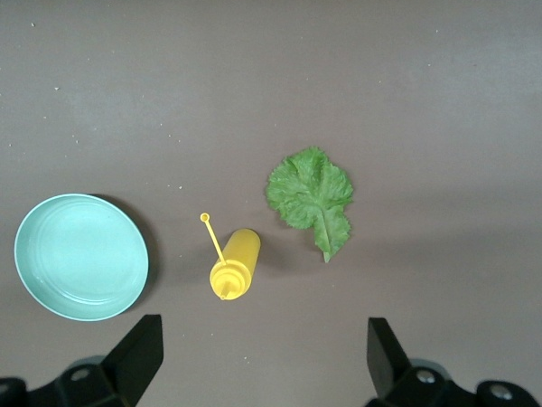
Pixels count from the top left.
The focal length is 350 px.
Prompt: If you index the photo as a matrix with rows counted from the top, does the yellow squeeze bottle at (233,269) sit in a later row than the leaf?
Response: Yes.

Prompt: On a round trip from its current spot to the yellow squeeze bottle at (233,269) and back, does the gripper's outbound leg head left in the camera view?
Response: Yes.

Prompt: If the photo is rotated 90 degrees clockwise, which ends up farther left: the leaf or the yellow squeeze bottle at (233,269)?
Response: The yellow squeeze bottle.

